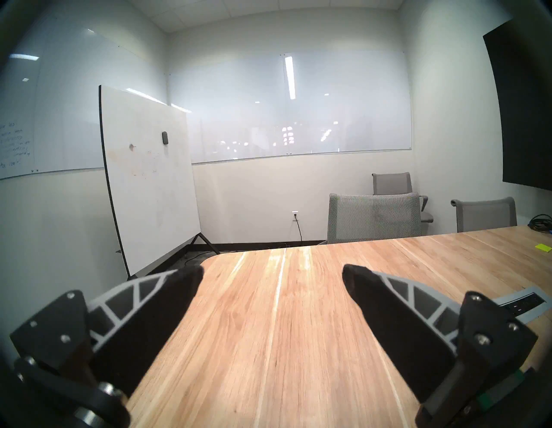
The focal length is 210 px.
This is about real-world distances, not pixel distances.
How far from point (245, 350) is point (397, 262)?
1.788ft

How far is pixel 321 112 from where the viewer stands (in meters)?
2.356

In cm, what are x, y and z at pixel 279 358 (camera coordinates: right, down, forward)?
(0.8, 25.7, 34.6)

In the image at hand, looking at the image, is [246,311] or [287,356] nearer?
[287,356]

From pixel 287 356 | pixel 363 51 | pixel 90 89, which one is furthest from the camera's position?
pixel 363 51

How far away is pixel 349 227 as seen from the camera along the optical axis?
107.3 cm

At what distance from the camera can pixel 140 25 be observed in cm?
178.1

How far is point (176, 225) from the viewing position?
7.279 ft

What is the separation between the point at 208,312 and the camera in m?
0.487

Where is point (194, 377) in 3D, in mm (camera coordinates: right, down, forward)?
(-134, 277, 310)

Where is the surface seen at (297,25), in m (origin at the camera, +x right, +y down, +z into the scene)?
(0.277, -2.215, 2.173)

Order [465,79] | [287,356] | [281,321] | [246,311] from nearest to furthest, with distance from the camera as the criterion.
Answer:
[287,356] → [281,321] → [246,311] → [465,79]

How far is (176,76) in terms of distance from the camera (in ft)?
8.047

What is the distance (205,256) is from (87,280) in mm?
1415

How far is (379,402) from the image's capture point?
23.9 cm

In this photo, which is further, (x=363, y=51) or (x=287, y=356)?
(x=363, y=51)

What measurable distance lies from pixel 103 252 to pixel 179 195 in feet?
3.126

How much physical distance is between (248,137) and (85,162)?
1.691m

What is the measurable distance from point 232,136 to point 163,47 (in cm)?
150.5

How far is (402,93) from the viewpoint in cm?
219.7

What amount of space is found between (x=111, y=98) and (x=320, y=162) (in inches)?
83.46

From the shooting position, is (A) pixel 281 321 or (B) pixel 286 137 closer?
(A) pixel 281 321

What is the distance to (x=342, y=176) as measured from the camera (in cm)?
247.1
